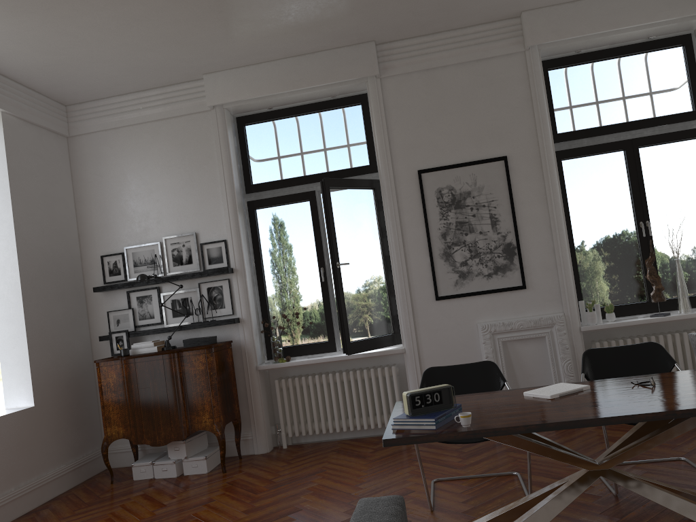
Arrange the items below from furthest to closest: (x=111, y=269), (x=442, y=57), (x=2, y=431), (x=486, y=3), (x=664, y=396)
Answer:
(x=111, y=269)
(x=442, y=57)
(x=486, y=3)
(x=2, y=431)
(x=664, y=396)

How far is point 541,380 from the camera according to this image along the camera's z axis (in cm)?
586

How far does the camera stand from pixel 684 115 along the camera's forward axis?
5.95m

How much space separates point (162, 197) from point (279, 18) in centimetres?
232

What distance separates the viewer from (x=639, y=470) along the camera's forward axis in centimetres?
425

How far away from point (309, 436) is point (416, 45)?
4247 millimetres

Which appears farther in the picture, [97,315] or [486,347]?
[97,315]

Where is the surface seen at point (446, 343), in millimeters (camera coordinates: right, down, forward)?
(985, 691, 6002)

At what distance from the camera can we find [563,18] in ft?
18.9

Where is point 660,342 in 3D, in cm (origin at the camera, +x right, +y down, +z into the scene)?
(302, 66, 582)

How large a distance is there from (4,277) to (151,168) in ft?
5.98

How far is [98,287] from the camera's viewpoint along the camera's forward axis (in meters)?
6.39

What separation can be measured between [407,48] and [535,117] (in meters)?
1.45

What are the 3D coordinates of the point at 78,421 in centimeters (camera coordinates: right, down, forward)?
(-276, 150, 617)

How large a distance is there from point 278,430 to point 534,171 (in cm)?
376

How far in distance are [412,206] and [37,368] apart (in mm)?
3920

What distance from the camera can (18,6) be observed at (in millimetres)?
4557

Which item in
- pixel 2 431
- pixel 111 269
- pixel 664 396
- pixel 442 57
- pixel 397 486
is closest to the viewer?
pixel 664 396

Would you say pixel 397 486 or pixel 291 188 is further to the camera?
pixel 291 188

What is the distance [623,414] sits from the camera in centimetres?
288

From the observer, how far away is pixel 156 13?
4.93 meters

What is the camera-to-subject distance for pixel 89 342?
654 cm
